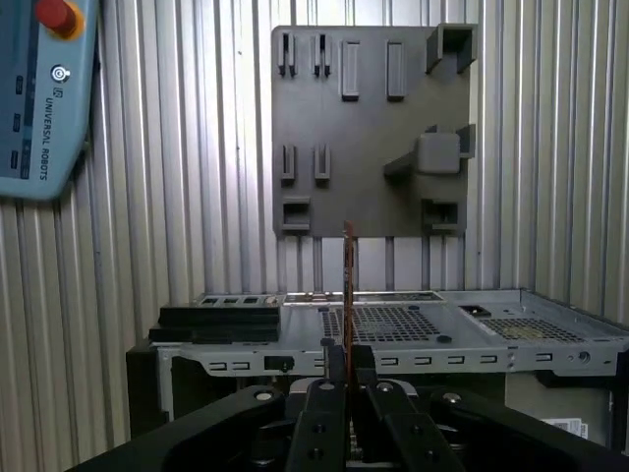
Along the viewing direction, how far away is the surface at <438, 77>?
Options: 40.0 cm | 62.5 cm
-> 40.0 cm
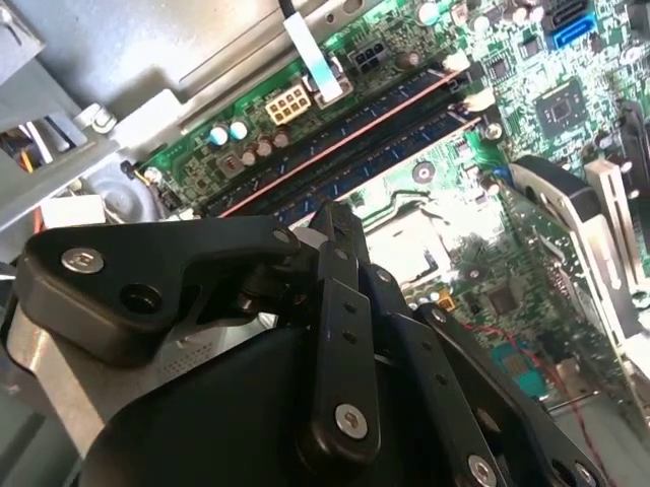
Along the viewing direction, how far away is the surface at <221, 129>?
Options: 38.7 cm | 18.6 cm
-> 18.6 cm
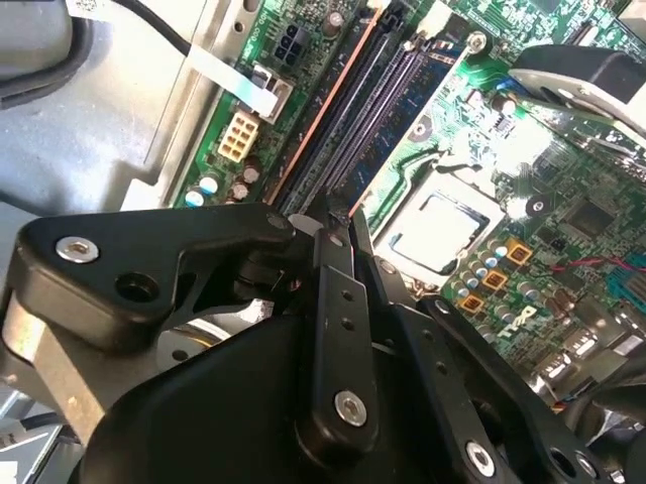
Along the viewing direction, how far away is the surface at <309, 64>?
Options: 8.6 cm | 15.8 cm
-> 15.8 cm
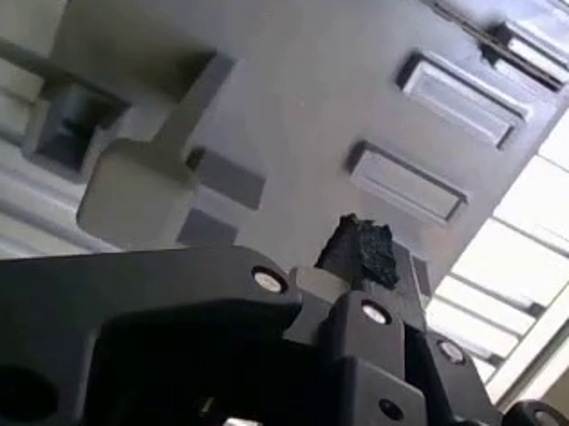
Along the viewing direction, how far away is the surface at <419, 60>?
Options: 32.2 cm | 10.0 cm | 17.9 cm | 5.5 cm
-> 32.2 cm
